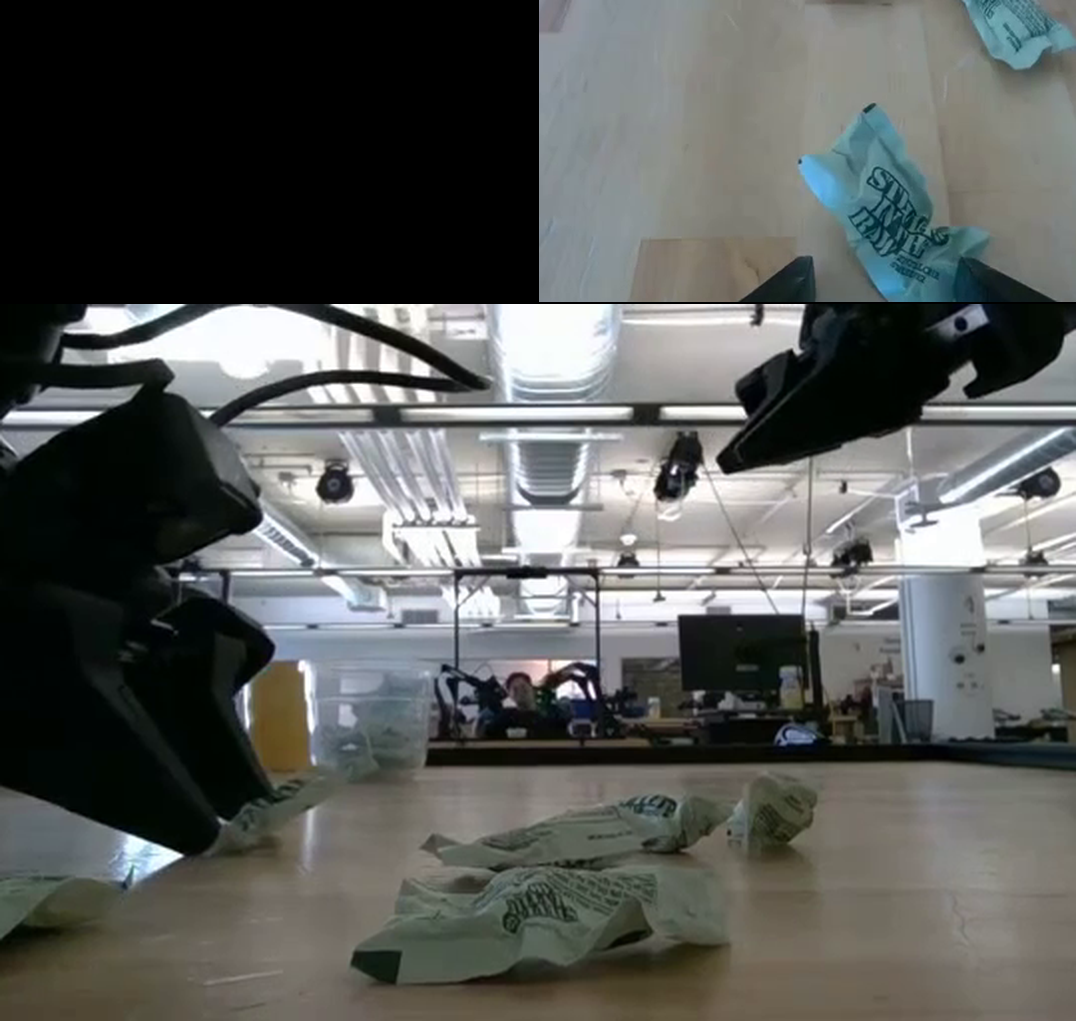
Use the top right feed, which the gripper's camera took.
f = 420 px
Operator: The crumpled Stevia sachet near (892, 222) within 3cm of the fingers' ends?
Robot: Yes
